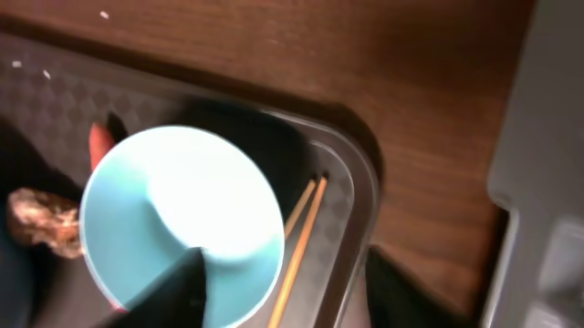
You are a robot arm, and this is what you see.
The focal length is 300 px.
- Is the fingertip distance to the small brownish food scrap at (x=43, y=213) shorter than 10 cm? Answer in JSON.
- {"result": false}
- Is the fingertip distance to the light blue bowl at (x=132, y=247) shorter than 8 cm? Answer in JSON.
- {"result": false}
